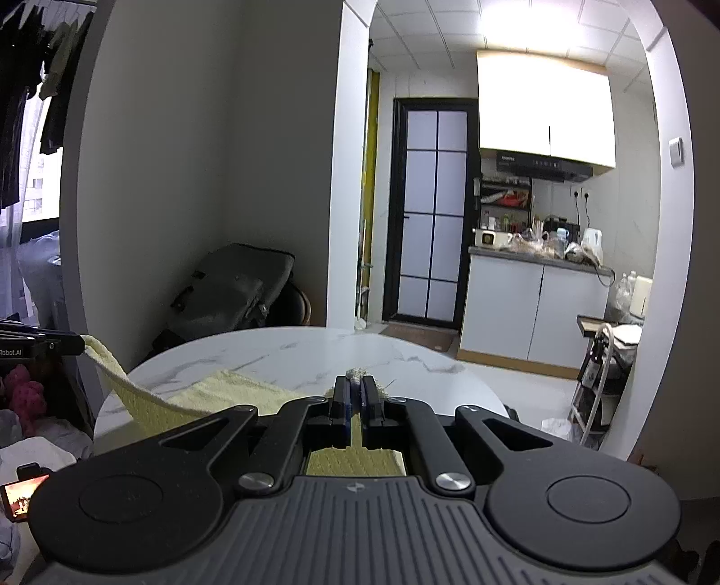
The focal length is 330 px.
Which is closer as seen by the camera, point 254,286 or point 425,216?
point 254,286

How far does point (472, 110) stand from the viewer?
2246 millimetres

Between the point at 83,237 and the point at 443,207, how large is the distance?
246.2cm

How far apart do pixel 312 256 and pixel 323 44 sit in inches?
30.19

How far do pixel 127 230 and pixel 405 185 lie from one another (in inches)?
89.45

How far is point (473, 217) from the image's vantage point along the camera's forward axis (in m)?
2.429

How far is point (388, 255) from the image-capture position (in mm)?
2809

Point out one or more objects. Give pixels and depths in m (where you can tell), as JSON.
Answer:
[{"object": "low rack", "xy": [603, 355], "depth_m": 1.046}, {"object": "glass door", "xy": [428, 216]}, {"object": "towel", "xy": [216, 391], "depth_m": 0.437}]

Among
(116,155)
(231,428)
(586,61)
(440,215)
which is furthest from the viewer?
(440,215)

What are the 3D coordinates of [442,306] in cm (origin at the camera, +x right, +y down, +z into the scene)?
(72.5, 1.8, 277.4)

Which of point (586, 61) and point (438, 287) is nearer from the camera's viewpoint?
point (586, 61)

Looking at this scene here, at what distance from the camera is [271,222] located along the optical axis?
1125 millimetres

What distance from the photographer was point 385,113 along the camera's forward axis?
2524mm

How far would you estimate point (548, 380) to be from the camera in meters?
1.938

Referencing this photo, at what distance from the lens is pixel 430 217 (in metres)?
2.640

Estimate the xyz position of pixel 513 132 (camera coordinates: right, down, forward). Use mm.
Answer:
(1039, -1138, 1829)

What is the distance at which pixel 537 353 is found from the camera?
6.540ft

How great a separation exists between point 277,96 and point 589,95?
2.031 m
